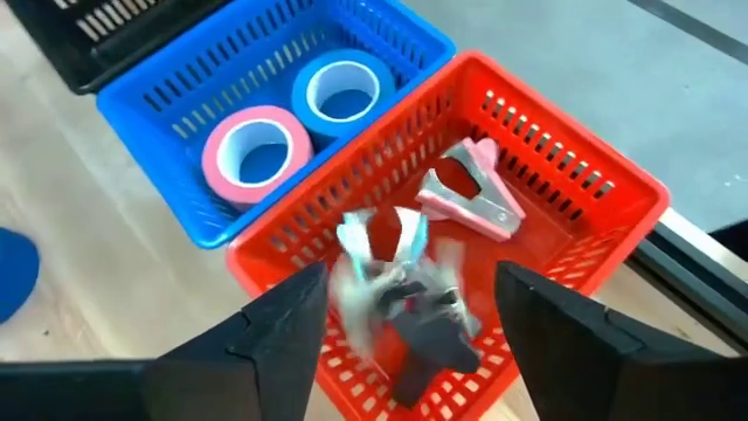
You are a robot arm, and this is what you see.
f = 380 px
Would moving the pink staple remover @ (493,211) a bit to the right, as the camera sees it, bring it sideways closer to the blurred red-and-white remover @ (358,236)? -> no
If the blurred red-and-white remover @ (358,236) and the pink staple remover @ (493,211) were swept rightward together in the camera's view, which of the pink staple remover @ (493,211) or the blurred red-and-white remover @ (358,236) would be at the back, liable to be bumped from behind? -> the blurred red-and-white remover
